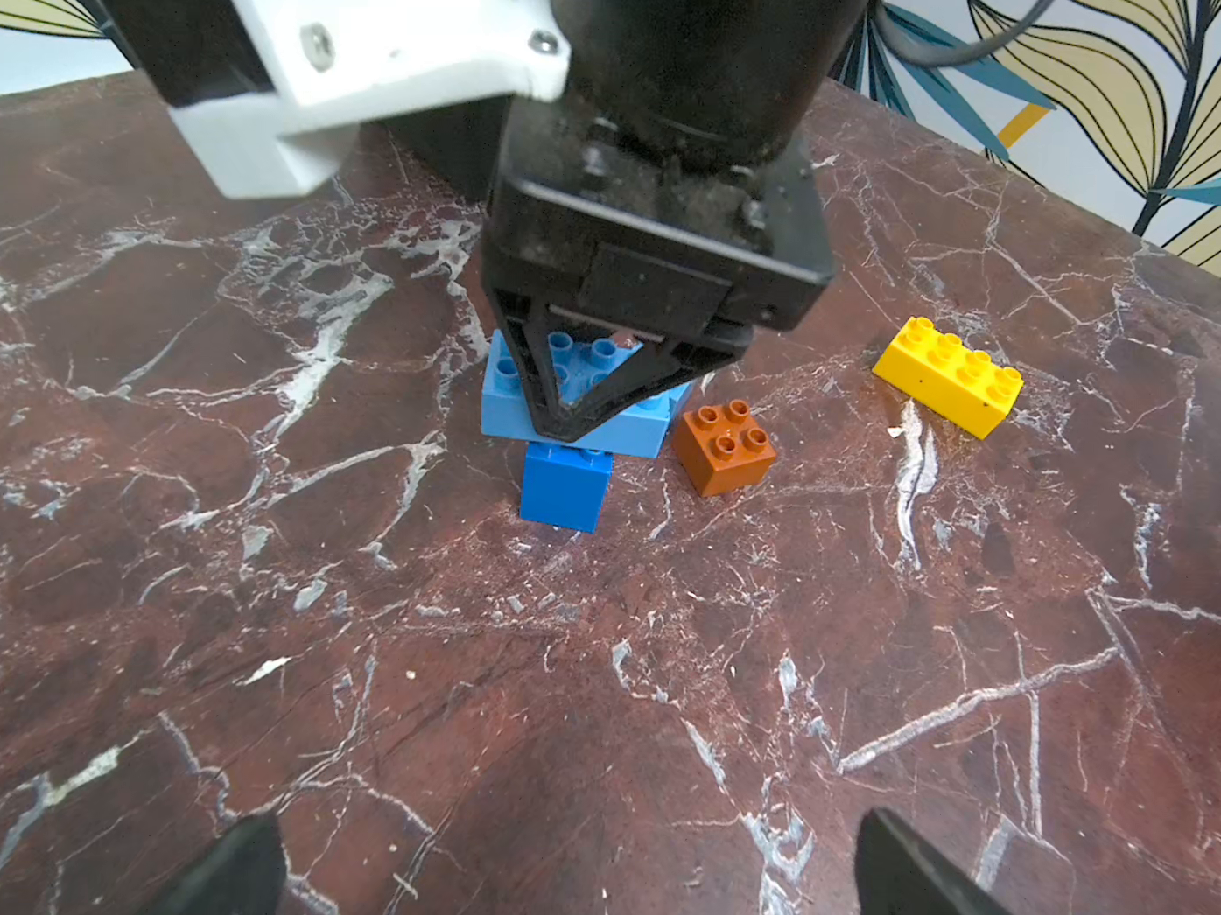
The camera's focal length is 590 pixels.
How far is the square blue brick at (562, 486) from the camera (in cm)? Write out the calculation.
Physical size ≈ 3.1 cm
Opposite edges: (522, 480), (604, 494)
Size in pixels = √((604 − 522)² + (494 − 480)²) = 83 px
Distance = focal length × physical size ÷ size in pixels = 590 × 3.1 ÷ 83 = 22.0 cm
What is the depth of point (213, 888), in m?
0.08
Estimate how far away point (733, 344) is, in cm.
14.1
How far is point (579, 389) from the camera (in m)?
0.20
